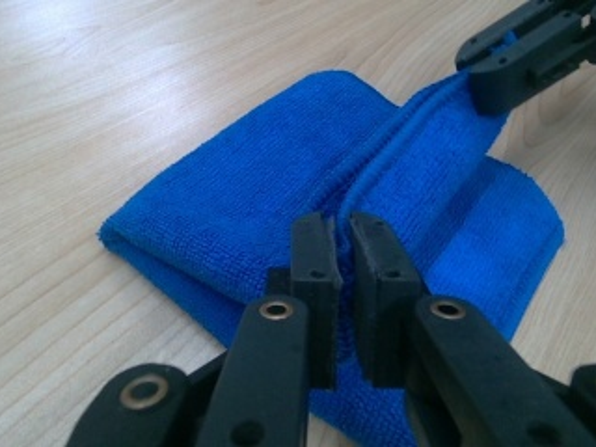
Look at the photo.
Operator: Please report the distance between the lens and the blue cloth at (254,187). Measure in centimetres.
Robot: About 17.0 cm
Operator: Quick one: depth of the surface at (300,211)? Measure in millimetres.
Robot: About 164 mm
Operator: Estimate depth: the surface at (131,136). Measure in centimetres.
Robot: About 21.1 cm
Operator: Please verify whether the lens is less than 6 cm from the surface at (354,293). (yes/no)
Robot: No
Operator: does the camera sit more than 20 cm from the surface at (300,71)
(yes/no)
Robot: Yes
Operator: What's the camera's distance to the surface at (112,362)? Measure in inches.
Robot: About 5.5 in
